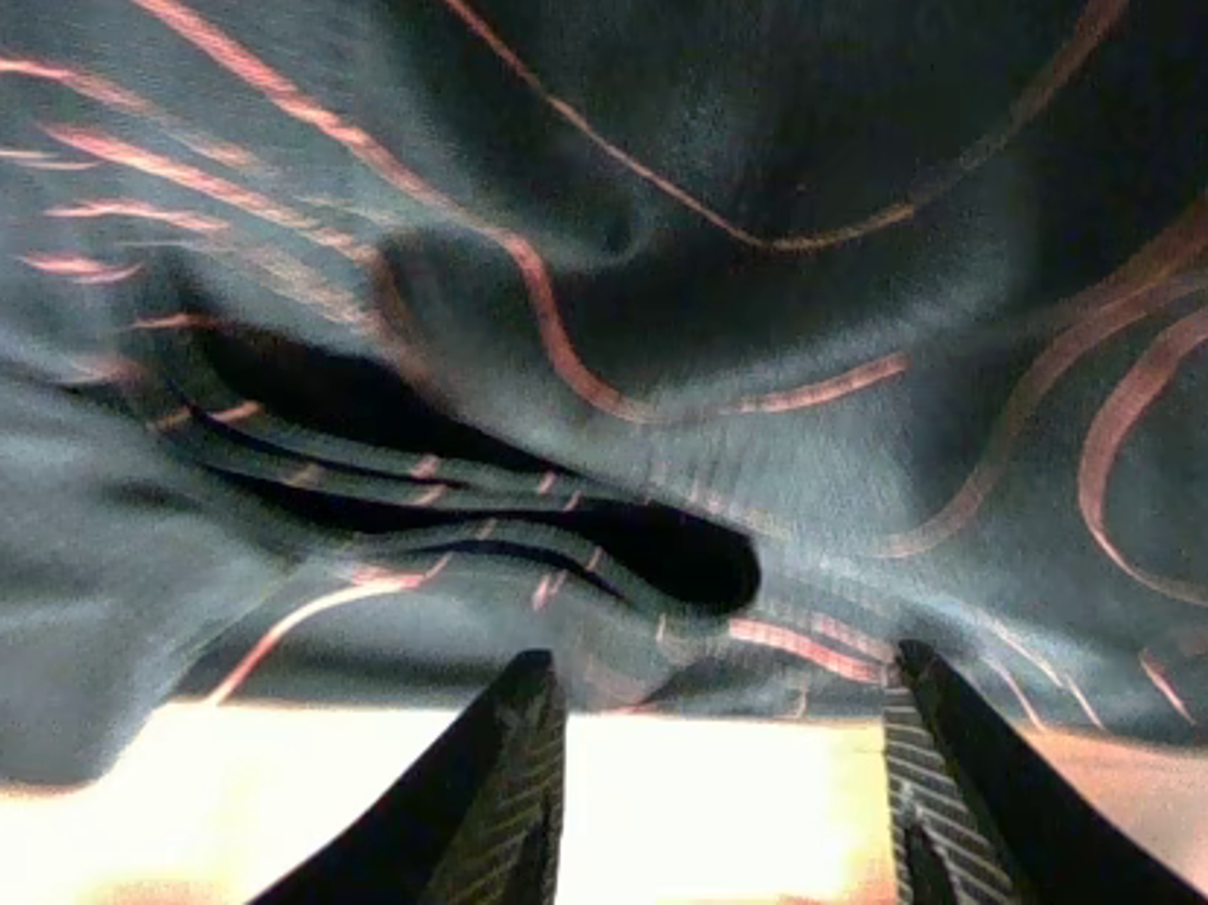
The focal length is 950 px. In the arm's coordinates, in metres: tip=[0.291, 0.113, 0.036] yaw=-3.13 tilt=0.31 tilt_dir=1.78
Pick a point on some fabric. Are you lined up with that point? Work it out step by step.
Fabric: pixel (704, 272)
Going straight down, the gripper lands at: (697, 393)
Gap right in the image ≈ 0.001 m
Gap up in the image ≈ 0.020 m
Image right, in the arm's axes = (cos(yaw), sin(yaw)) = (cos(-3.13), sin(-3.13)) = (-1.000, -0.012)
Image up, in the arm's axes = (-sin(yaw), cos(yaw)) = (0.012, -1.000)
Move = gap right × image right + gap up × image up = 0.001 × (-1.000, -0.012) + 0.020 × (0.012, -1.000) = (-0.001, -0.020) m
Goal = tip + move = (0.291, 0.113) + (-0.001, -0.020) = (0.290, 0.093) m
Length of the move = √((-0.001)² + (-0.020)²) = 0.02002 m
Lined up (within 0.02 m)? 0.02002 ≥ 0.02, so no
